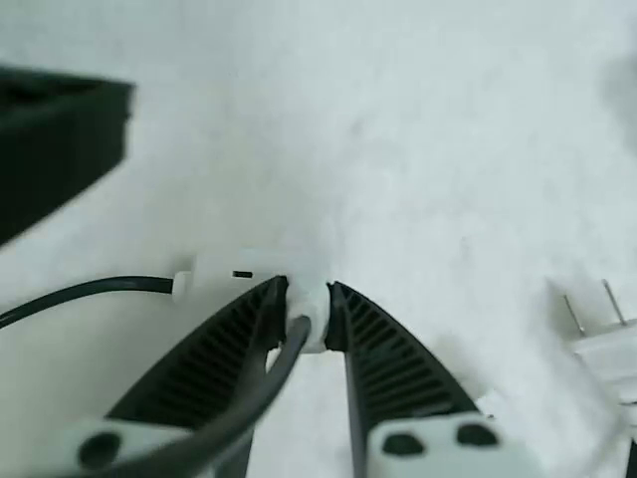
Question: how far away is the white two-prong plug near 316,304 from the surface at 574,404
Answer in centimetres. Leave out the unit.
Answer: 10.0

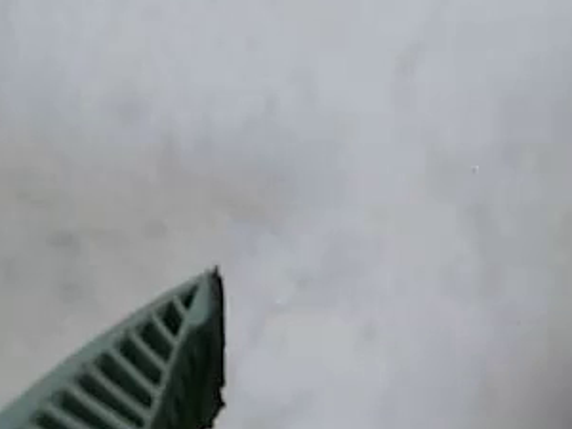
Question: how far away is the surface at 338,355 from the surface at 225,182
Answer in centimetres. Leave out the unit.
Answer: 4.5

